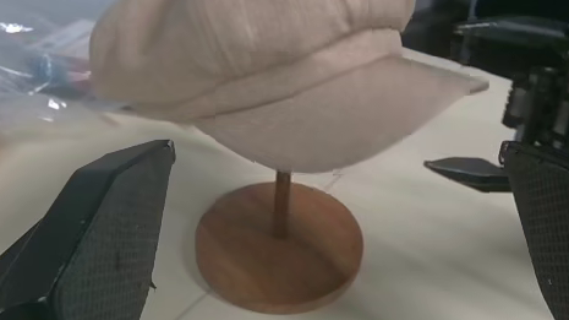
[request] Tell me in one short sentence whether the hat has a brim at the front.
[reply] Yes, the hat has a brim at the front.
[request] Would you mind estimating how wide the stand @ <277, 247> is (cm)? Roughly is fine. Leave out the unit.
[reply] 13
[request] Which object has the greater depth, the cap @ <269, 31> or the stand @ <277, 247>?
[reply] stand
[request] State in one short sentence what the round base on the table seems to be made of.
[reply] The round base seems to be made of wood.
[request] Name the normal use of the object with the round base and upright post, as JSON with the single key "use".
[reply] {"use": "holding up and displaying a hat"}
